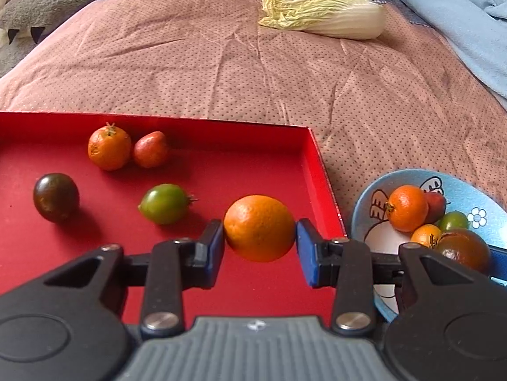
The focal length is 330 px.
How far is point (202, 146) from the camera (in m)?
0.29
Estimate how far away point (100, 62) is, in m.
0.37
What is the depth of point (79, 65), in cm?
35.8
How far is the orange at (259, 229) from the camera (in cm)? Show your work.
Physical size ~ 3.1 cm
Edges: (259, 195), (259, 261)
Apparent size = 261 - 195 = 66 px
Depth = focal length * physical size / apparent size = 330 * 3.1 / 66 = 15.5 cm
